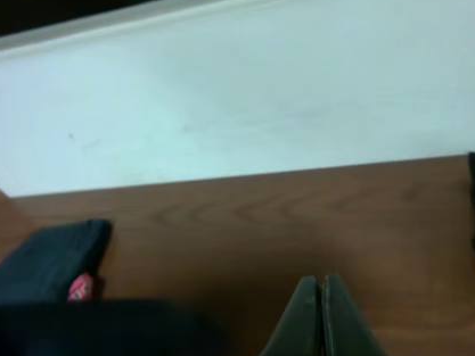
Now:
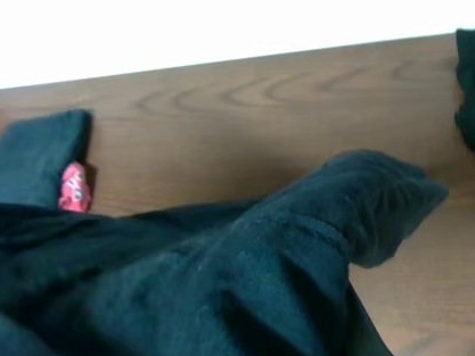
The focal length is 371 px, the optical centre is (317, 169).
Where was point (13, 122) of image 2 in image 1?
[37, 229]
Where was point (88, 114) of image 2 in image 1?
[108, 224]
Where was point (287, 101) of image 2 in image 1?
[301, 219]
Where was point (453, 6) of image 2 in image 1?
[463, 132]
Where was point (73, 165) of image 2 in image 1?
[82, 277]
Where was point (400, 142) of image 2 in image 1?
[415, 267]
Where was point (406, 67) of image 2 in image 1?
[419, 188]
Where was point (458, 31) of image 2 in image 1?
[470, 154]
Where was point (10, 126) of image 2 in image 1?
[34, 234]
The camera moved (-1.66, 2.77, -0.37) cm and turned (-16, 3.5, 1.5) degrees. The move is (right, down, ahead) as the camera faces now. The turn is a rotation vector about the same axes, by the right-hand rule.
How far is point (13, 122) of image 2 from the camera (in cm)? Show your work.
Match in image 1: (37, 229)
Lens distortion: too large to triangulate
Depth: about 82.6 cm
